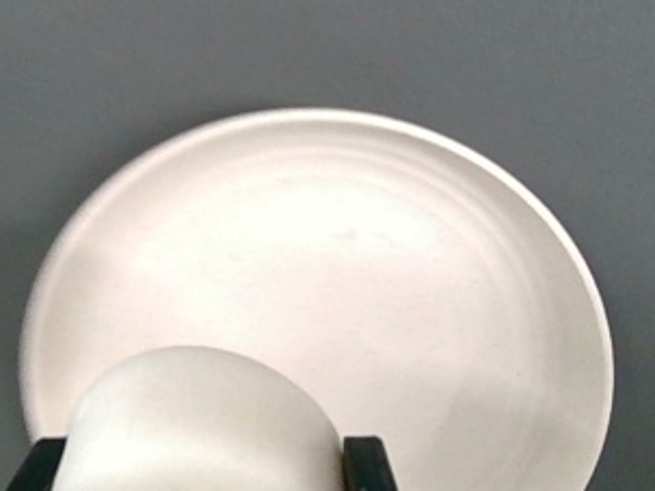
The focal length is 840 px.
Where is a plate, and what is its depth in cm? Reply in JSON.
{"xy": [351, 249], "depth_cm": 28.7}
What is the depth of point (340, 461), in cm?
15.0
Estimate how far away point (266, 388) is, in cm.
14.8
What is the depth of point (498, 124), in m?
0.279
